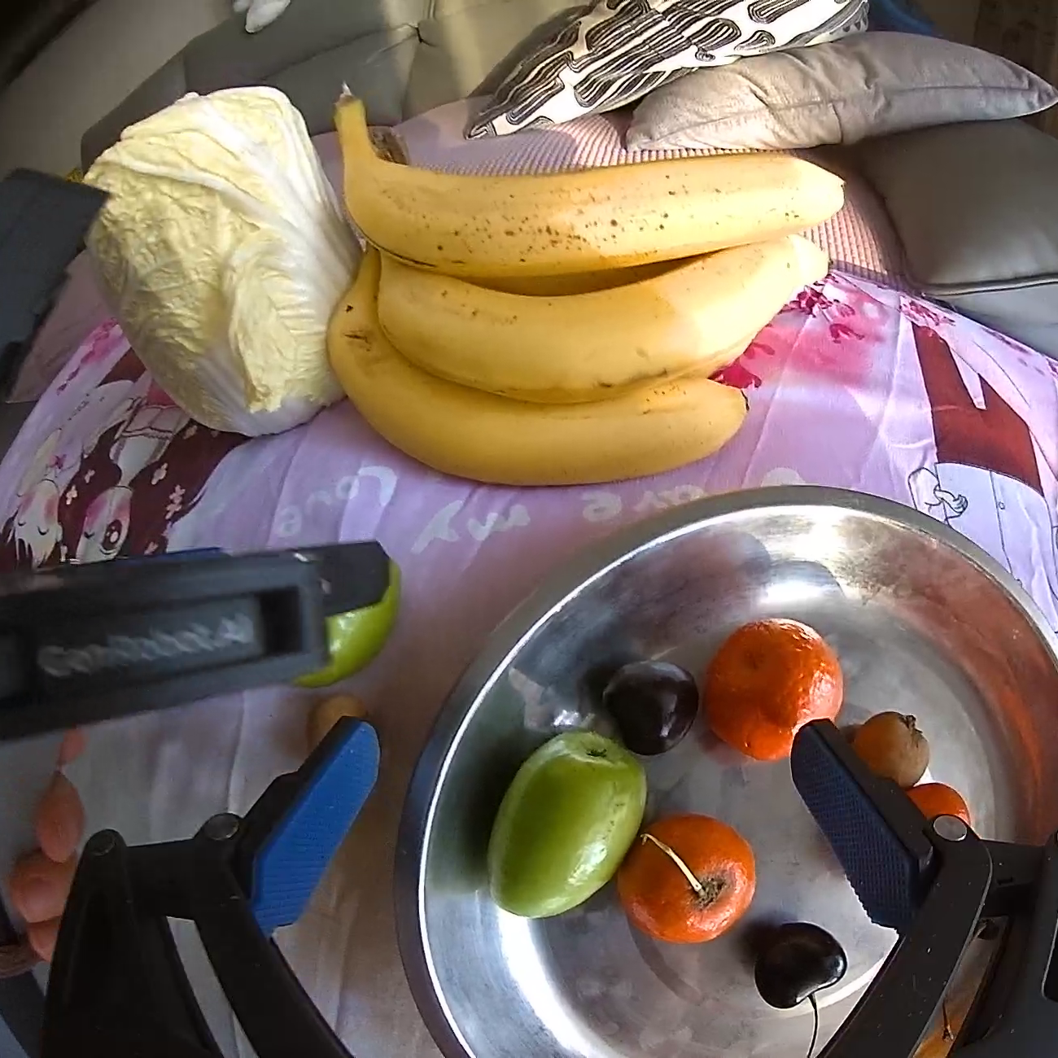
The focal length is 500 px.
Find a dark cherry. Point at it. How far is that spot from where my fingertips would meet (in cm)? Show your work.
Where the fingertips would meet: at (584, 712), depth ≈ 12.9 cm
Dark cherry: at (650, 699), depth ≈ 13.3 cm
Ahead = object depth − fingertip depth = 13.3 − 12.9 = 0.4 cm
Right of the fingertips ≈ 1.8 cm
Down from the fingertips ≈ -0.2 cm
Total distance = √(ahead² + right² + down²) = √(0.4² + 1.8² + (-0.2)²) = 1.9 cm
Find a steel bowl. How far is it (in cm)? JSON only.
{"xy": [935, 633], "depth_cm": 14.4}
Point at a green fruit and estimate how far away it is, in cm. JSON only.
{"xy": [569, 820], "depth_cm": 11.0}
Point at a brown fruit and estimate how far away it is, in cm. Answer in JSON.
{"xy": [889, 744], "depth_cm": 12.0}
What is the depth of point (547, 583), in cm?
13.4
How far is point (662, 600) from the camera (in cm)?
14.8
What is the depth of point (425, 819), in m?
0.11
